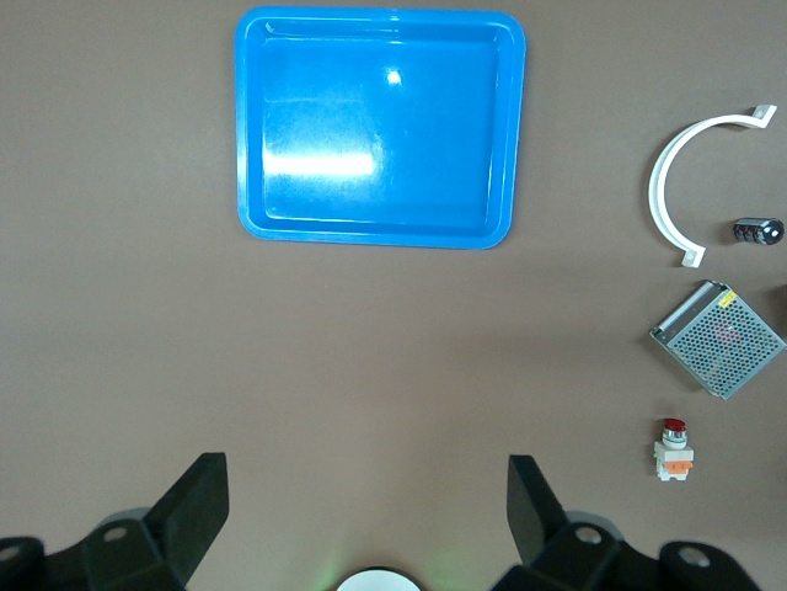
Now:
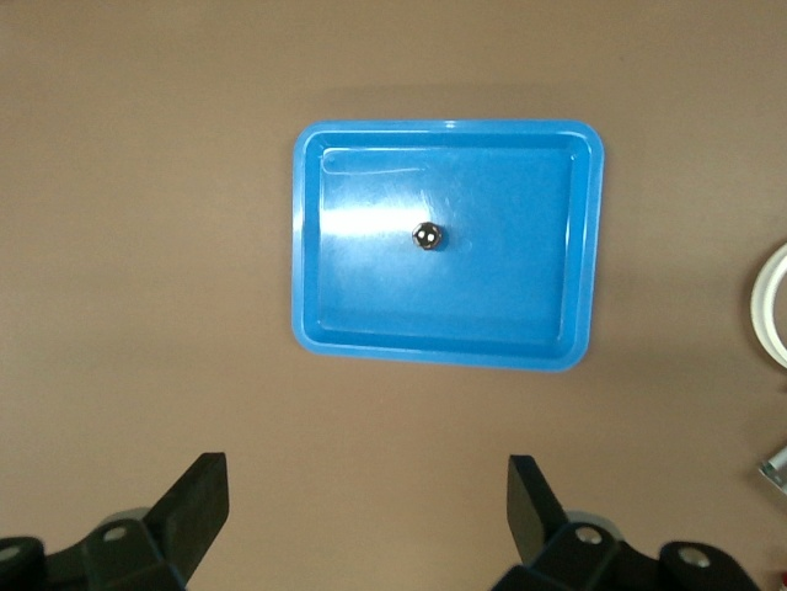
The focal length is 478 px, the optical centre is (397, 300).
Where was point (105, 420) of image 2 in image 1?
[52, 315]
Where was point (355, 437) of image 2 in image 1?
[302, 320]
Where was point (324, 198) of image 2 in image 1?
[266, 89]
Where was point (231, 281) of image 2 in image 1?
[177, 171]
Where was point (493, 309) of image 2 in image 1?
[427, 195]
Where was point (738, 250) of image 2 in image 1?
[639, 139]
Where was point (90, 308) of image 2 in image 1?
[29, 201]
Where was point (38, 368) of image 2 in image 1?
out of view
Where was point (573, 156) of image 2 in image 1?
[499, 48]
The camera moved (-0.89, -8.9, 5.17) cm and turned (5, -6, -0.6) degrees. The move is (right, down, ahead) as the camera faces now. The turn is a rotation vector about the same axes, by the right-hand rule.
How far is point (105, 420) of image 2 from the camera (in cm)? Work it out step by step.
In image 1: (52, 315)
Lens distortion: small
Without the rotation = (52, 315) rotated by (-5, 6, 0.6) degrees = (121, 351)
Disparity in y = 351 − 420 = -69 px
Pixels from centre = 351 − 300 = 51 px
Depth = (focal length × move down − pixels from centre × move ahead) / disparity = (478 × (-8.9) − 51 × 5.17) / (-69) = (-4254.2 − 263.67) / (-69) = -4517.87 / (-69) = 65.5 cm
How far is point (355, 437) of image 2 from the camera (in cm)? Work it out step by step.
In image 1: (302, 320)
Lens distortion: small
Without the rotation = (302, 320) rotated by (-5, 6, 0.6) degrees = (352, 361)
Disparity in y = 361 − 437 = -76 px
Pixels from centre = 361 − 300 = 61 px
Depth = (focal length × move down − pixels from centre × move ahead) / disparity = (478 × (-8.9) − 61 × 5.17) / (-76) = (-4254.2 − 315.37) / (-76) = -4569.57 / (-76) = 60.1 cm
